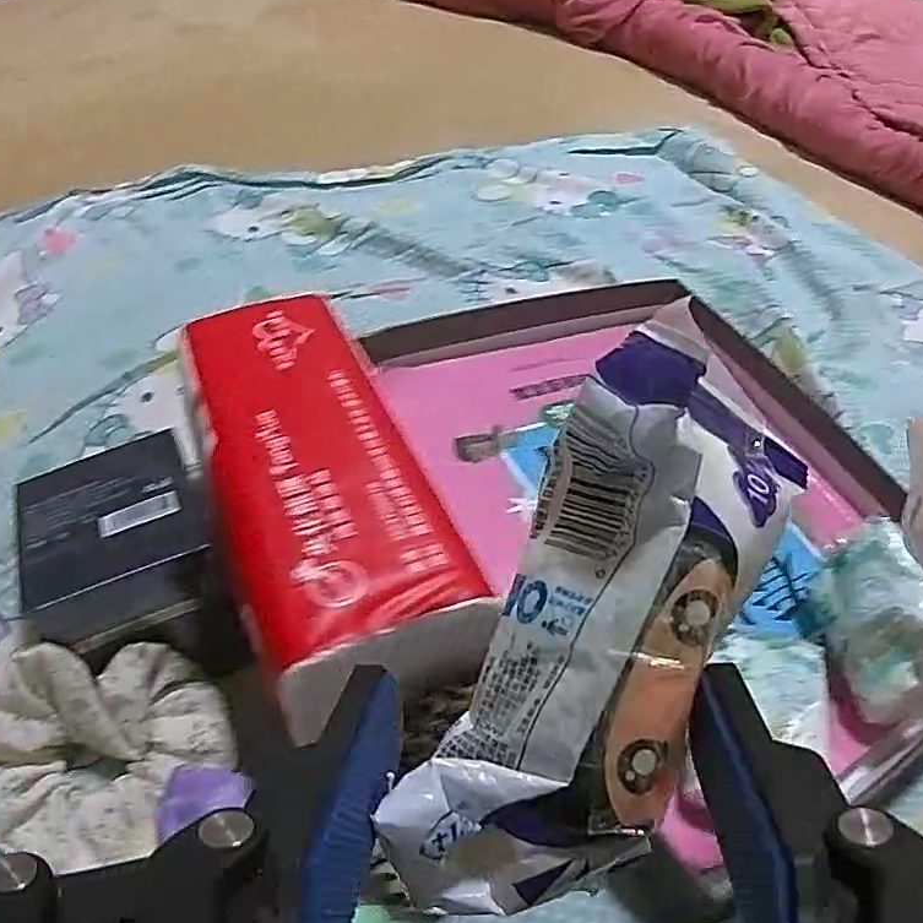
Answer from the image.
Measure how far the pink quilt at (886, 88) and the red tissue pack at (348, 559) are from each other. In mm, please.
919 millimeters.
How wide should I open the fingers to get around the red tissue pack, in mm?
70 millimeters.
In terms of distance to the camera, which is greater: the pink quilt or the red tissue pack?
The pink quilt.
